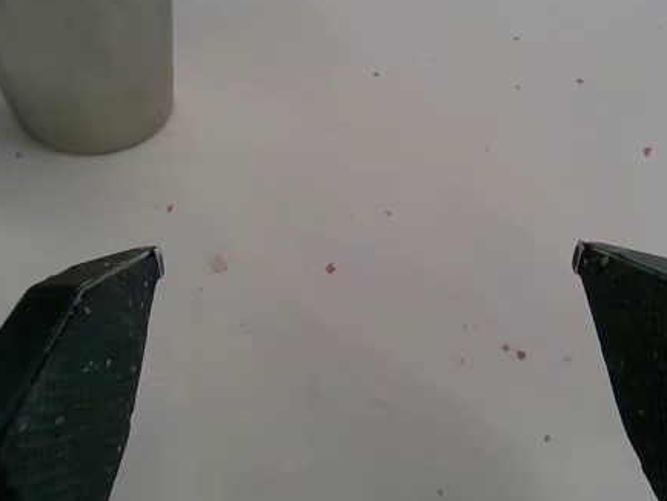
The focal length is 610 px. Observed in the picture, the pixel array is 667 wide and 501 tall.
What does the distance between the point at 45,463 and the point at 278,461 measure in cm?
7.0

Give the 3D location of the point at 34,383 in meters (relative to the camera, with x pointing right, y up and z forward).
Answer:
(-0.031, -0.014, 0.064)

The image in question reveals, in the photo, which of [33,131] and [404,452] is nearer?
[404,452]

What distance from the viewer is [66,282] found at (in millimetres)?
78

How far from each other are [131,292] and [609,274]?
0.07 metres

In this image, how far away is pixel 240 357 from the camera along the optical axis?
143 millimetres

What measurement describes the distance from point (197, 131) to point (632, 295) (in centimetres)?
14.3

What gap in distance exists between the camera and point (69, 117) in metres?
0.16

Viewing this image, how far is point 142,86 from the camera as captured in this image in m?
0.17

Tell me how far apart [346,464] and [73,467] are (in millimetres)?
72

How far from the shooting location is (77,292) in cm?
7.4

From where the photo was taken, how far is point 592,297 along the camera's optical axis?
100 mm

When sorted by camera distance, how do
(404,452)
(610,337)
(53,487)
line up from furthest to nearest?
1. (404,452)
2. (610,337)
3. (53,487)

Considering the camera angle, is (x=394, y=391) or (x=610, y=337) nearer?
(x=610, y=337)

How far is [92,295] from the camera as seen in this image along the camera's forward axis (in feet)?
0.25

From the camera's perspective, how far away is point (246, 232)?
6.67 inches

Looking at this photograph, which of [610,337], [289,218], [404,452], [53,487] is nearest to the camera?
[53,487]

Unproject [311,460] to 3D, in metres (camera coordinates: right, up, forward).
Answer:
(-0.005, -0.044, 0.130)

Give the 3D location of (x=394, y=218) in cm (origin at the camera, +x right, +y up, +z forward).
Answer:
(1.7, 0.9, 17.6)

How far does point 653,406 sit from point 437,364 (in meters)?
0.07

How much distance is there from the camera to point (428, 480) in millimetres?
127

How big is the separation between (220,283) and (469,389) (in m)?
0.07
